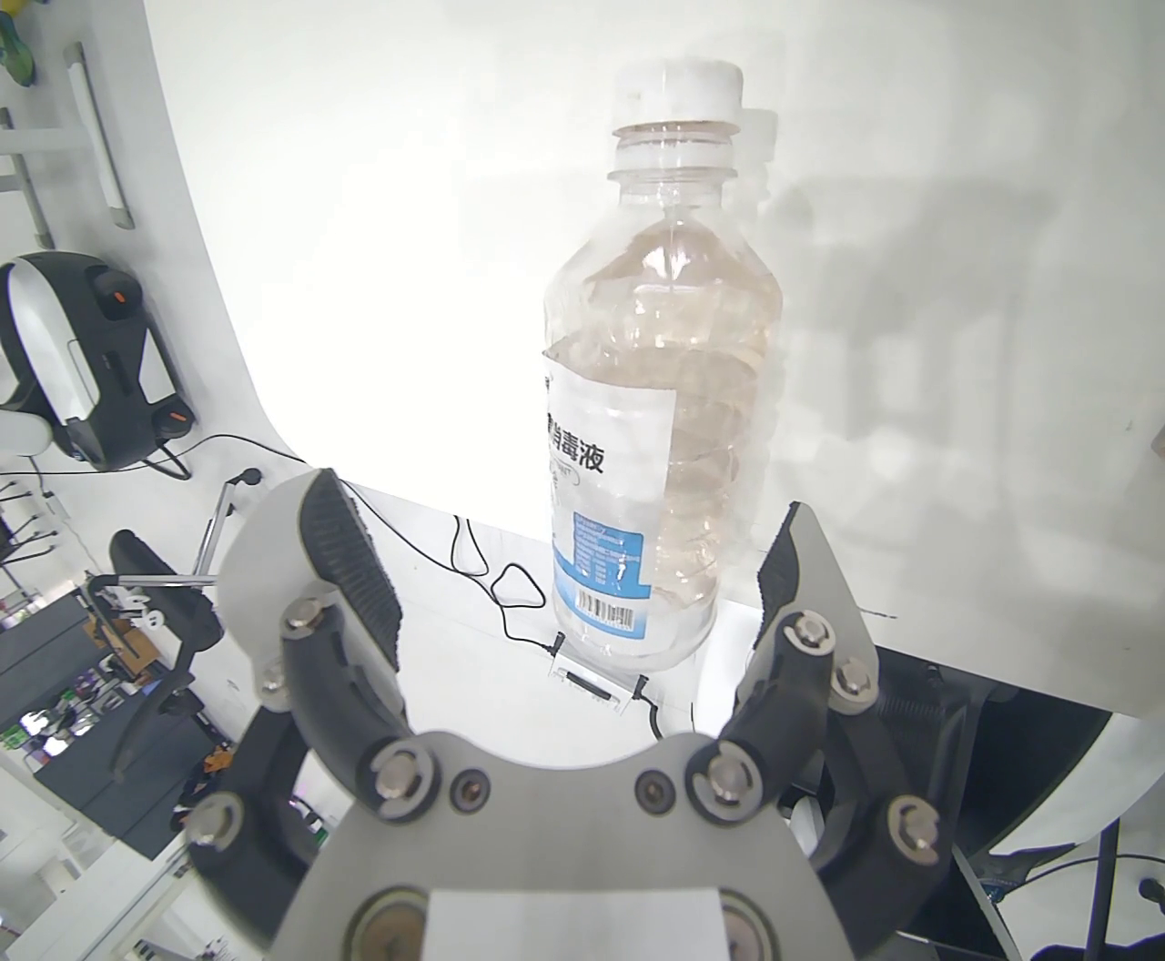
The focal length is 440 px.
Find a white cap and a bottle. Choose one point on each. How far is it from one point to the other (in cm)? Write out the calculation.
White cap: at (689, 88), depth ≈ 7.9 cm
Bottle: at (661, 318), depth ≈ 9.7 cm
Offset in the image plane ≈ 3.9 cm
Depth offset = 9.7 - 7.9 = 1.8 cm
Total distance = sqrt(offset in the image plane^2 + depth offset^2) = sqrt(3.9^2 + 1.8^2) = 4.3 cm
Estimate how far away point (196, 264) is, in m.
1.119
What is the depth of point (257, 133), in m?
0.185
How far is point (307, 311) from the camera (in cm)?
22.7
